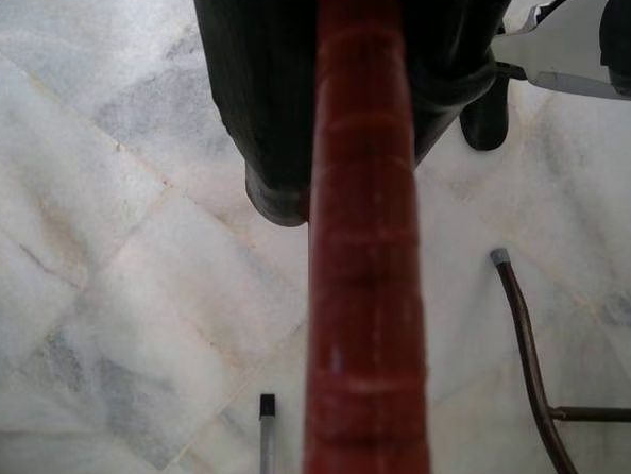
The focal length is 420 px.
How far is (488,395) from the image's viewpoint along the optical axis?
67.4 centimetres

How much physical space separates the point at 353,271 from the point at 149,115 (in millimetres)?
592

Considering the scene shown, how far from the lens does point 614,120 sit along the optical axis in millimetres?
636

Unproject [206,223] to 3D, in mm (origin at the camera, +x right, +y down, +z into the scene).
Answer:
(-152, -19, 595)

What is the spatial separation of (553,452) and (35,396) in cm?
69.6

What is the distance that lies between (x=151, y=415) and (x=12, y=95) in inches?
18.87

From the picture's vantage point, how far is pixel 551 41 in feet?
1.311

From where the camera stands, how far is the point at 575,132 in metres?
0.632

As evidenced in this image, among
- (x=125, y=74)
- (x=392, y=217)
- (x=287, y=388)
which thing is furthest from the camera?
(x=287, y=388)

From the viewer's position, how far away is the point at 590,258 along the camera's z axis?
660 millimetres

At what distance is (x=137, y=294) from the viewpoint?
598mm

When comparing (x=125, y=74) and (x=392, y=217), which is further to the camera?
(x=125, y=74)

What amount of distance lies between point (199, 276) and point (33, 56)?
35.6cm

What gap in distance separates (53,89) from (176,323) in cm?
35.3

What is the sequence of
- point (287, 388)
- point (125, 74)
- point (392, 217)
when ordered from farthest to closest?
point (287, 388) → point (125, 74) → point (392, 217)

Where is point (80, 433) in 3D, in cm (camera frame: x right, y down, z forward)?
(-34.6, 28.9, 61.2)

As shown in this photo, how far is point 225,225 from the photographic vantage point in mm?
598

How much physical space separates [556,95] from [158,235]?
1.999 feet

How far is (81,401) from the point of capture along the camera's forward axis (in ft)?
1.992

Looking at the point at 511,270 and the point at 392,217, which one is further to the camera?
the point at 511,270

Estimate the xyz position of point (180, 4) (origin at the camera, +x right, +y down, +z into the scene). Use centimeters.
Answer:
(-17.8, -30.5, 56.0)

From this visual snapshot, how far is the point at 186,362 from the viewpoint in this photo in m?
0.616
